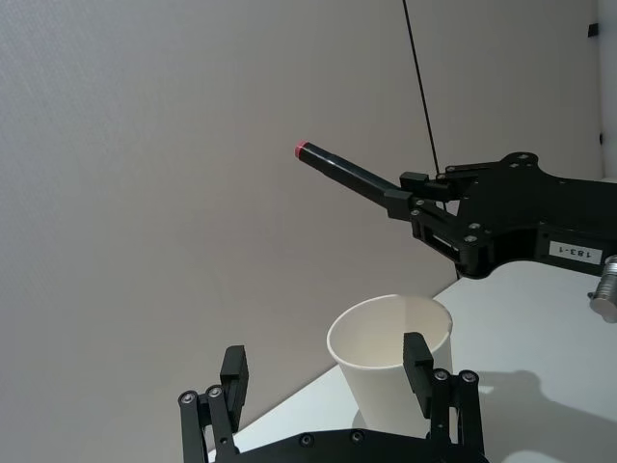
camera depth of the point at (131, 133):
29.9 cm
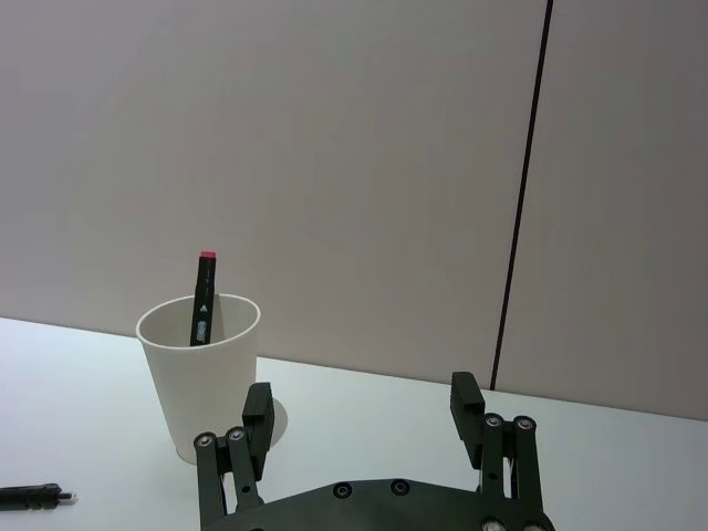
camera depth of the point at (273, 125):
39.3 cm
